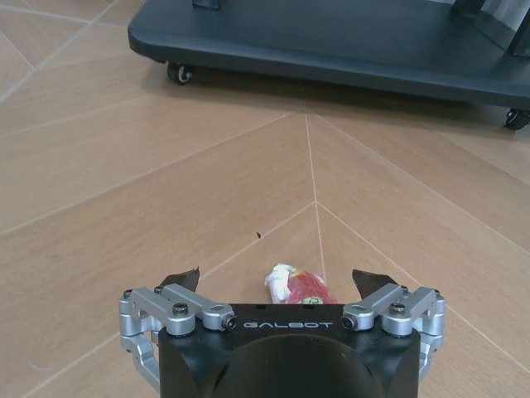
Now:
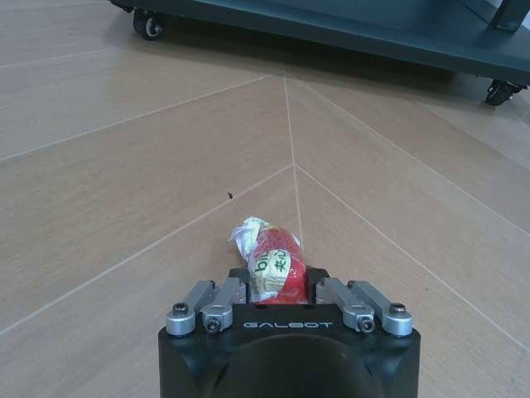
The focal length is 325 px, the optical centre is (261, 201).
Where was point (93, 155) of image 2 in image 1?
[139, 200]
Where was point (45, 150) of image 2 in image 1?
[98, 198]
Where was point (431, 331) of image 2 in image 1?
[446, 364]
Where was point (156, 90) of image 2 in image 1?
[190, 135]
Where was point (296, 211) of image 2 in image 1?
[319, 248]
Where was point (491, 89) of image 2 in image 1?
[510, 114]
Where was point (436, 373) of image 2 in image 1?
out of view
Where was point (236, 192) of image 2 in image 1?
[263, 232]
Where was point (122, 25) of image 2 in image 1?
[156, 71]
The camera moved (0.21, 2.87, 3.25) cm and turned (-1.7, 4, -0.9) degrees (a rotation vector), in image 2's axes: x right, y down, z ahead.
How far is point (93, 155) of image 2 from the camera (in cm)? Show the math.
In image 1: (139, 200)
Lens distortion: small
With the camera's turn undone = (139, 200) rotated by (1.7, -4, 0.9) degrees = (112, 188)
Shift in y = 188 − 155 = 33 px
Pixels from centre = 188 − 201 = -13 px
Depth = (focal length × move down − pixels from centre × move ahead) / shift = (325 × 2.87 − (-13) × 3.25) / 33 = (932.75 − (-42.25)) / 33 = 975 / 33 = 29.5 cm
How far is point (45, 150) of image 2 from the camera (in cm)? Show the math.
In image 1: (98, 198)
Lens distortion: small
With the camera's turn undone = (98, 198) rotated by (1.7, -4, 0.9) degrees = (69, 185)
Shift in y = 185 − 150 = 35 px
Pixels from centre = 185 − 201 = -16 px
Depth = (focal length × move down − pixels from centre × move ahead) / shift = (325 × 2.87 − (-16) × 3.25) / 35 = (932.75 − (-52)) / 35 = 984.75 / 35 = 28.1 cm
